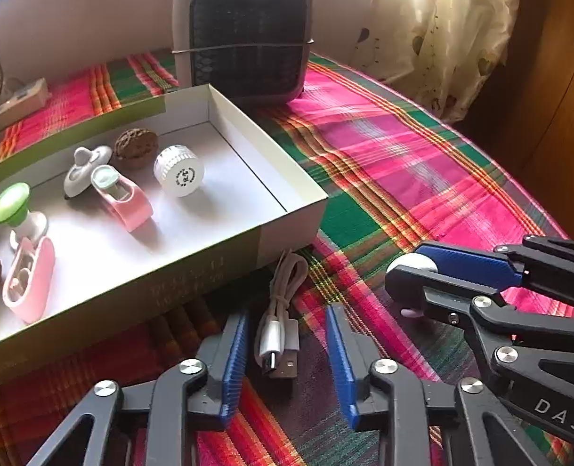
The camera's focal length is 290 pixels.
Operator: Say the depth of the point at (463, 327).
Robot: around 9.4 cm
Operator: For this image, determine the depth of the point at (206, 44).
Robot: around 18.7 cm
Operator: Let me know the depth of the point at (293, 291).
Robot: around 13.6 cm
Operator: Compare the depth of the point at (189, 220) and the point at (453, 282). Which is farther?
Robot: the point at (189, 220)
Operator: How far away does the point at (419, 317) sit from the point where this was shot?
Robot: around 13.7 cm
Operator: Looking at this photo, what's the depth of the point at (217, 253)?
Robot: around 11.2 cm
